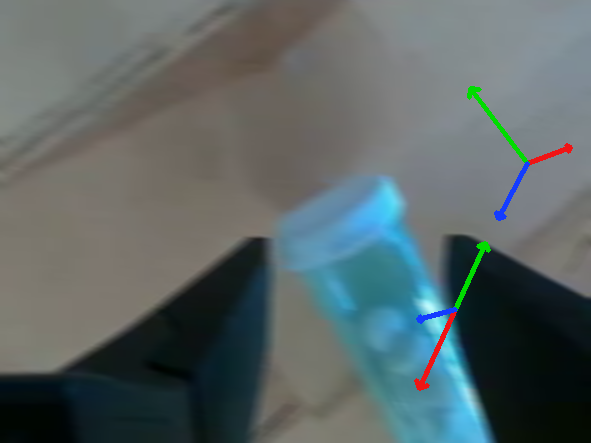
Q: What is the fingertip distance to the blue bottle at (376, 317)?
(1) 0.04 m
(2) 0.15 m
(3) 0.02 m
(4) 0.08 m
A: 3
